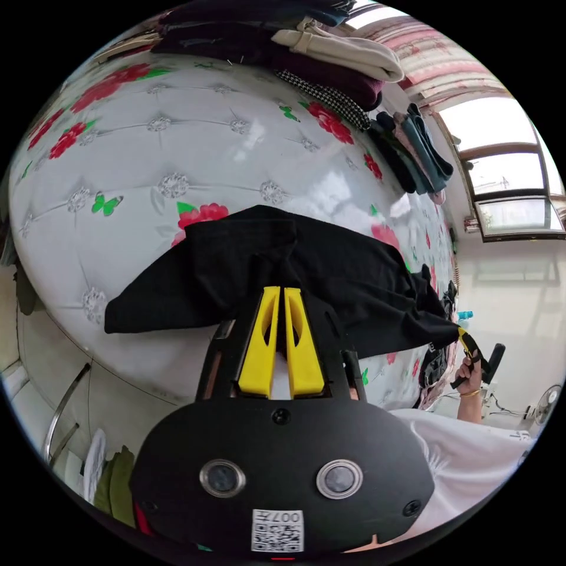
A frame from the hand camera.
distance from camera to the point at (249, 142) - 19.5 centimeters
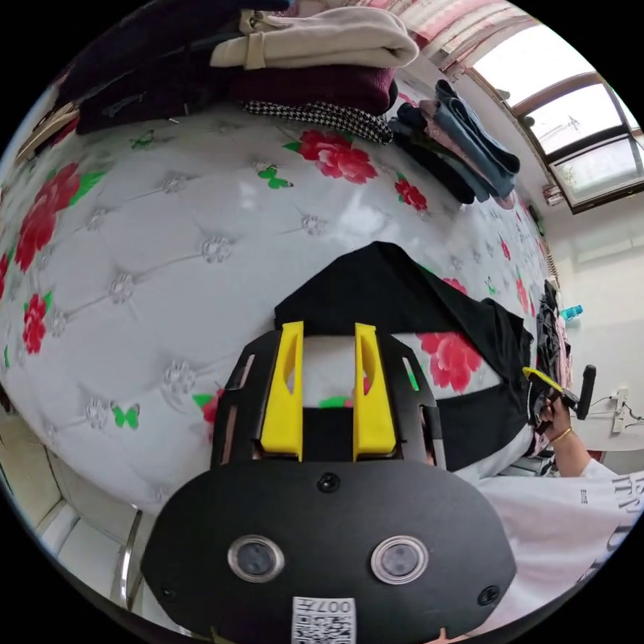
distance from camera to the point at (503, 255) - 54.2 centimeters
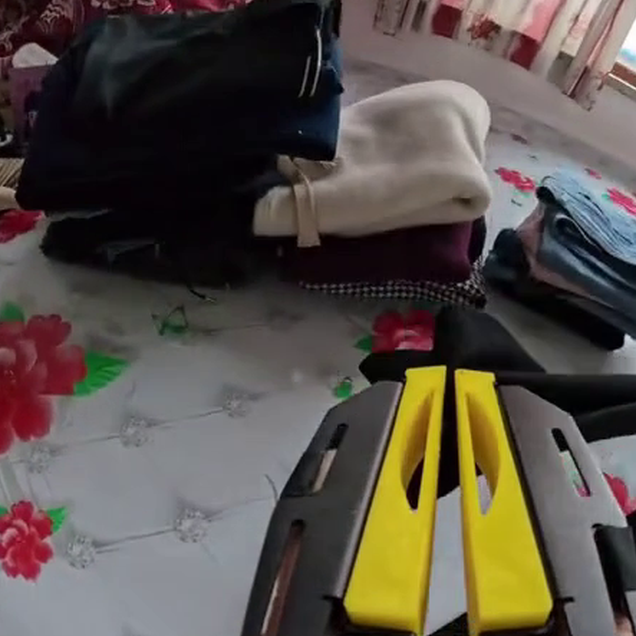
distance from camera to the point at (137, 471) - 44.0 centimeters
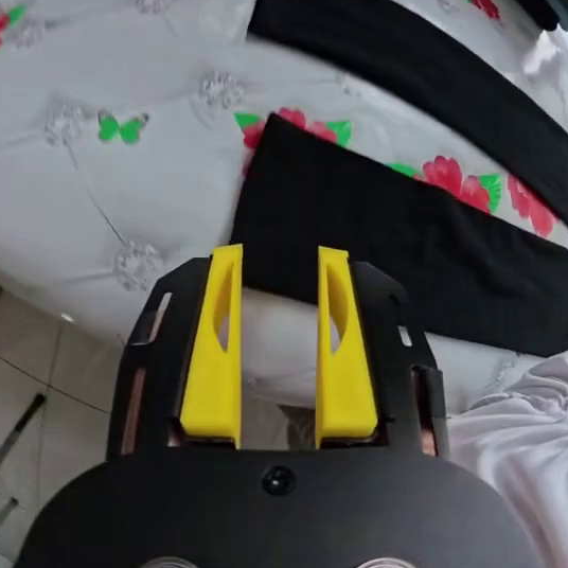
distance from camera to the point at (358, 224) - 25.5 centimeters
